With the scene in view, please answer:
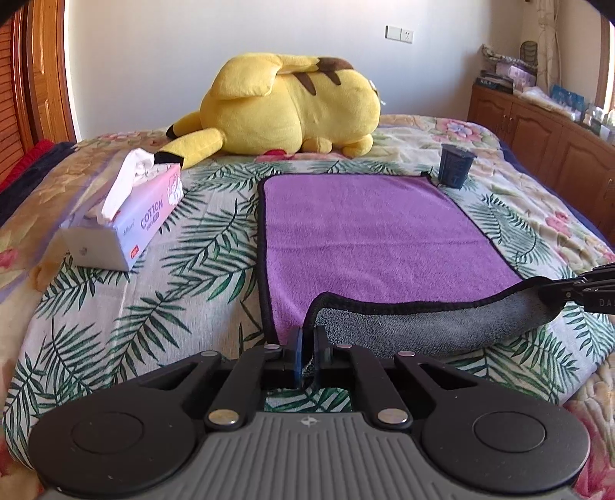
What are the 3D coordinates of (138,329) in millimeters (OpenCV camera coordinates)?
(-136, 50, 195)

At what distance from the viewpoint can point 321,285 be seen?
0.794 ft

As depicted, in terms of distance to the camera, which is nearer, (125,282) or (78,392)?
(78,392)

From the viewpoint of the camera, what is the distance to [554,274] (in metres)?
0.284

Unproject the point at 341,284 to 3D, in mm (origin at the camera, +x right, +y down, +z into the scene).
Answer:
(26, 15, 244)

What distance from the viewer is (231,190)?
0.376 meters

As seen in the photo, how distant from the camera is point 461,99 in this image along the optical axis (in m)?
1.448

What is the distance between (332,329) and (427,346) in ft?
0.238

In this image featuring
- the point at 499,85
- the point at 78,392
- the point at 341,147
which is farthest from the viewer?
the point at 499,85

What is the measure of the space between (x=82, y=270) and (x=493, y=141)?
1.152 meters

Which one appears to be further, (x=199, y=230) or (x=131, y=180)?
(x=199, y=230)

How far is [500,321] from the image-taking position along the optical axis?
203mm

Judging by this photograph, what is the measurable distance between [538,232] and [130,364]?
0.623m

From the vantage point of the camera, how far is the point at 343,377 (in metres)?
0.095

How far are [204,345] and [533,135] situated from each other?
1668 millimetres

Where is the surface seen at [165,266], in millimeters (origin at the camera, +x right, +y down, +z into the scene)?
(-143, 0, 256)

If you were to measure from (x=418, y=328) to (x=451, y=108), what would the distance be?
187.8 centimetres

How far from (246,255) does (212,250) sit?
4.0 centimetres

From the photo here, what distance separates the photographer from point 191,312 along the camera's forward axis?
20.9 cm

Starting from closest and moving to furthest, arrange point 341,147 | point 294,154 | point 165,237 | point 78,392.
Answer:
point 78,392 < point 165,237 < point 294,154 < point 341,147

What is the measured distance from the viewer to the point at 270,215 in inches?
12.71

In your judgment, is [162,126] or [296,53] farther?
[162,126]

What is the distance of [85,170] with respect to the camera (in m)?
0.438
